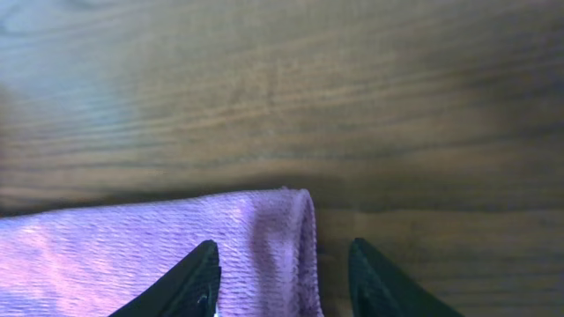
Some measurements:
How far is it from the fingertips to the cloth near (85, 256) (cm)? Reply in plain English.
10.7cm from the fingertips.
